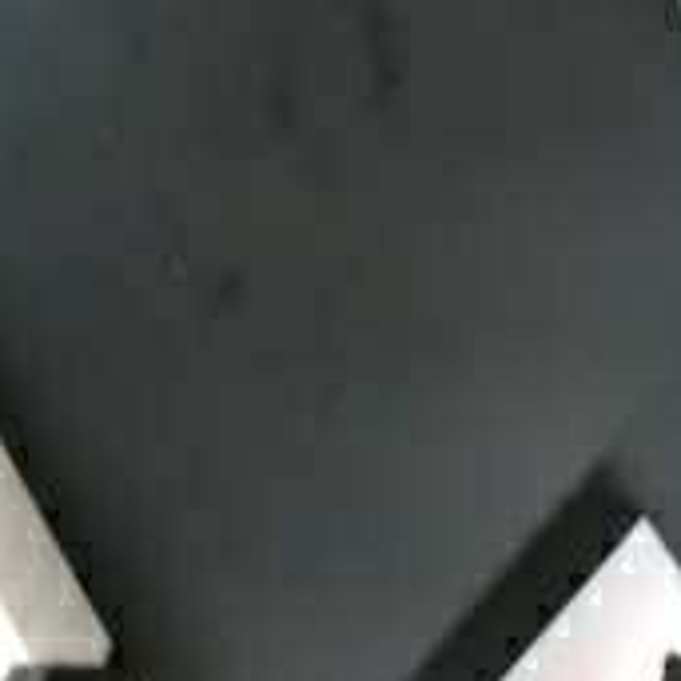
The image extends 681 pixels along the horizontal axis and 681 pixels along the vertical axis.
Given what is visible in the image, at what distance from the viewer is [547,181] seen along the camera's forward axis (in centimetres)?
18.7

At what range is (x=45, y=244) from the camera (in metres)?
0.185

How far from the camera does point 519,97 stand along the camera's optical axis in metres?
0.184

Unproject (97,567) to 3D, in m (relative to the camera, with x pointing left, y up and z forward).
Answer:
(0.077, -0.041, 0.200)

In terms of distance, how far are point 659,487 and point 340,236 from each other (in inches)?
4.49

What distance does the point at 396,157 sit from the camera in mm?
185

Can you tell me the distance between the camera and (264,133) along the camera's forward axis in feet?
0.600

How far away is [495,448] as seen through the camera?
7.84 inches

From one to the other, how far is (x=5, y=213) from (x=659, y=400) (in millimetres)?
200

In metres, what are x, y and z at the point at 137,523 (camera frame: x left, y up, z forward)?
(0.064, -0.032, 0.199)

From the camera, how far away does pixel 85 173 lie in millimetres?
183

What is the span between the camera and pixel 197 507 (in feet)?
0.652

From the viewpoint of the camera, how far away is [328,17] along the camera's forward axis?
179 mm

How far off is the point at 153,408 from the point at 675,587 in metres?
0.158

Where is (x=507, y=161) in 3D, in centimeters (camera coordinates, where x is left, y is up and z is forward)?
(-4.9, 3.0, 18.6)

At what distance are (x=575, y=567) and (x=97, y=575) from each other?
0.508 ft

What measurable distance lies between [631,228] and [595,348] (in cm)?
2.3
